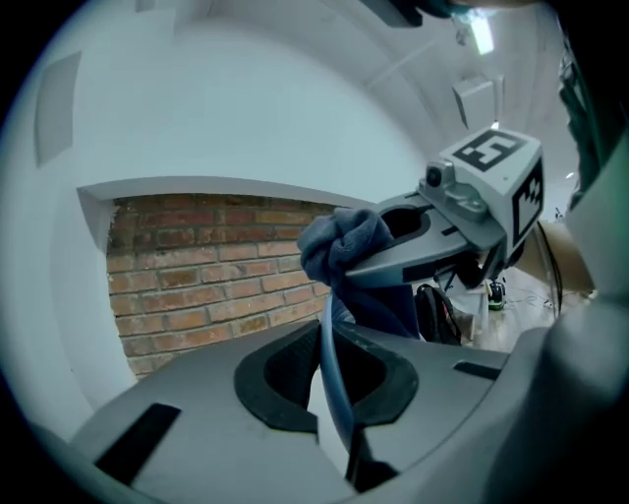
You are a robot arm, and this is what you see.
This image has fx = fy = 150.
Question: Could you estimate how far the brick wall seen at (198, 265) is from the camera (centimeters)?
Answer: 35.4

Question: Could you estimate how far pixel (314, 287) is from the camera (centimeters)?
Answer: 56.6

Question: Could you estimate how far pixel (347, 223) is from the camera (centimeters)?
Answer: 9.7

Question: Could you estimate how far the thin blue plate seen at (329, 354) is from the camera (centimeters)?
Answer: 9.4

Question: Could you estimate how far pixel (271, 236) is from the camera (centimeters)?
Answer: 49.7

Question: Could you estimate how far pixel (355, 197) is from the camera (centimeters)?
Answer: 55.9

